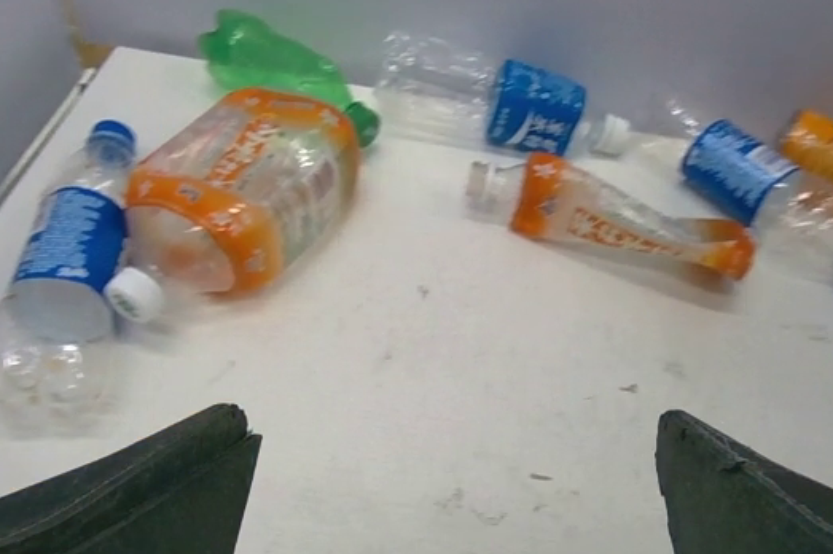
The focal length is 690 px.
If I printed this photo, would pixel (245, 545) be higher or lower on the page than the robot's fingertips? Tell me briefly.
Pixel (245, 545) is lower in the photo.
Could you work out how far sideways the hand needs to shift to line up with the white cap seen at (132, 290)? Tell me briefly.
Best guess: 19.3 centimeters left.
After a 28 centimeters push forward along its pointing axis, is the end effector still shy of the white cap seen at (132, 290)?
No.
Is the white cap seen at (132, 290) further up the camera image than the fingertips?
Yes.
